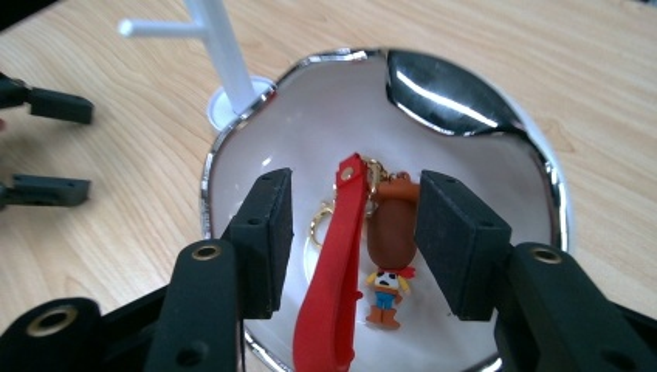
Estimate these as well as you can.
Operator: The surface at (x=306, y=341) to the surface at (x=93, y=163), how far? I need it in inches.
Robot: 9.4 inches
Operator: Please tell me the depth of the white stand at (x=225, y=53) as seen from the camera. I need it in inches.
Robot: 8.0 inches
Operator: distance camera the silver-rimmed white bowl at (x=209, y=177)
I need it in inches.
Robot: 5.4 inches
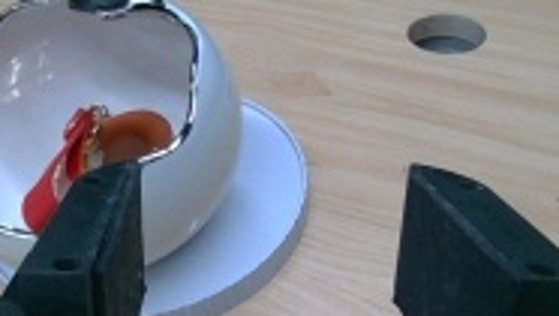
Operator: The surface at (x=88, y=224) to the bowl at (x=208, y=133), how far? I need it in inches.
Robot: 6.6 inches
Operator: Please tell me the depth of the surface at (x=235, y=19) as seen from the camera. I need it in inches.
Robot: 18.8 inches
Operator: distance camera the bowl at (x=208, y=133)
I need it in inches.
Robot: 9.8 inches
